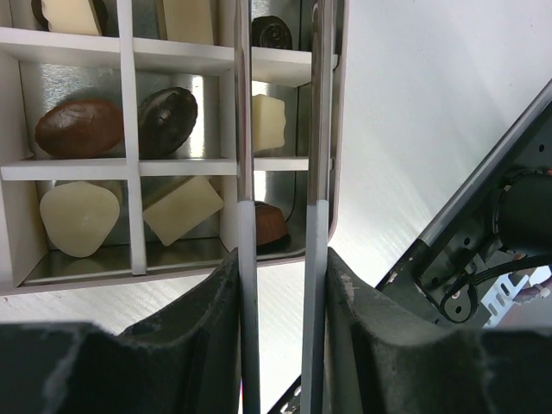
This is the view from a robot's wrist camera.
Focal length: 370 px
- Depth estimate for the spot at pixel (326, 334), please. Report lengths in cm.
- 11.7cm
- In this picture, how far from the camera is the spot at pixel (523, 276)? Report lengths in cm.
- 32.7cm
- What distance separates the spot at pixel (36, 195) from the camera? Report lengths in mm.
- 165mm
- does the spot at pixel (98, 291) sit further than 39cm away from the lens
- no
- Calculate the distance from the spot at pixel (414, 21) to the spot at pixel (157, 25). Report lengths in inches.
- 6.4in
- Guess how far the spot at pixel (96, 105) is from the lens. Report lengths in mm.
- 164mm
